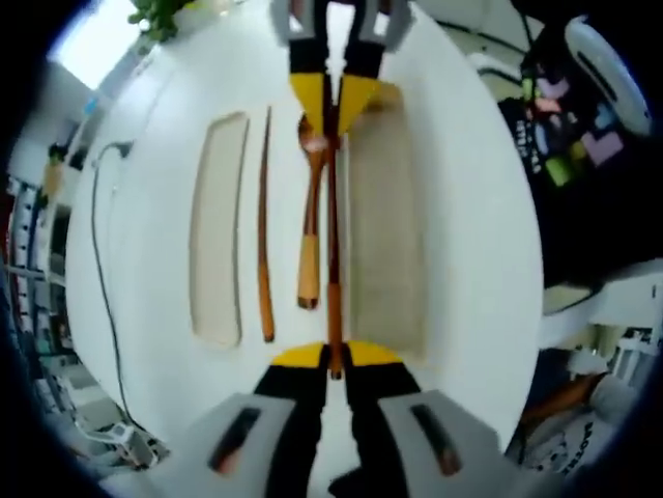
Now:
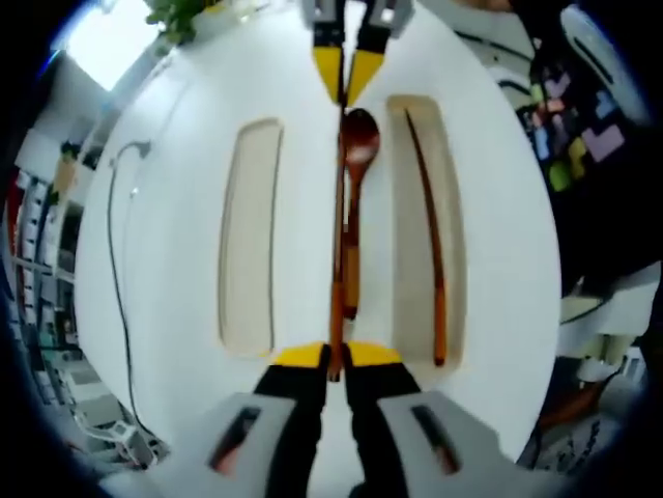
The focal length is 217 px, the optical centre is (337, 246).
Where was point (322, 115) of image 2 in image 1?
[287, 110]
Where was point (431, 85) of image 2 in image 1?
[402, 75]
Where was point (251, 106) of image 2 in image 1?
[222, 102]
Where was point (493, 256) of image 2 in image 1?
[461, 248]
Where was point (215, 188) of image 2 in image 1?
[187, 185]
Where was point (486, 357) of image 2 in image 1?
[455, 350]
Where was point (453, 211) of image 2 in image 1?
[417, 201]
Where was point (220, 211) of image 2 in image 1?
[191, 207]
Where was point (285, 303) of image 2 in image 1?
[250, 295]
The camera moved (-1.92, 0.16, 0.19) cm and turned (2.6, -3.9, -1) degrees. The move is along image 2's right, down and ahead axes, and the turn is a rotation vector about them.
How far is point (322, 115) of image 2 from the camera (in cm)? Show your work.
Same point in image 1: (287, 110)
Lens distortion: too large to triangulate
Depth ≈ 19.5 cm
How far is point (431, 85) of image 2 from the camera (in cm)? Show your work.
Same point in image 1: (402, 75)
Lens distortion: too large to triangulate
Depth ≈ 18.4 cm
